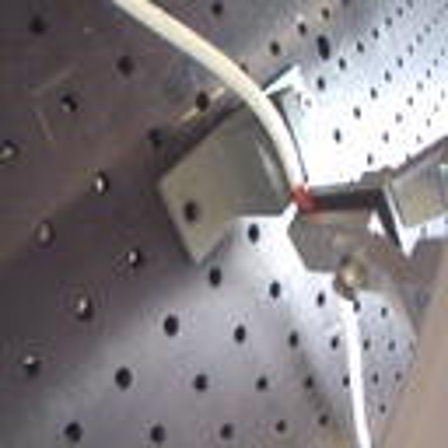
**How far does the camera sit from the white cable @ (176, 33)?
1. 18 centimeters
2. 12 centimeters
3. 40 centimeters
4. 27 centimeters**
2

